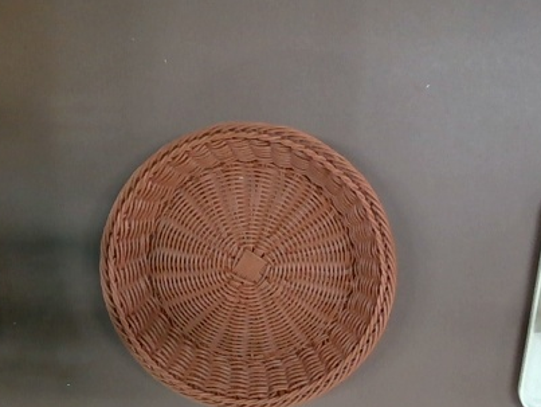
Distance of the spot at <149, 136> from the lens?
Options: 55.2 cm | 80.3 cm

55.2 cm

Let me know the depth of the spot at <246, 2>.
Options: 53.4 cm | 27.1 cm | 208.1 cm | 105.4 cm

53.4 cm

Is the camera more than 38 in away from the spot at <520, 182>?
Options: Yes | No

No

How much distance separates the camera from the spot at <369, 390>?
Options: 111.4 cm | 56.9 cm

56.9 cm

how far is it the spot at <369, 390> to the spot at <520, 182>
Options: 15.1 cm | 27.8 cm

27.8 cm

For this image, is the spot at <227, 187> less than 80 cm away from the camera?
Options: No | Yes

Yes

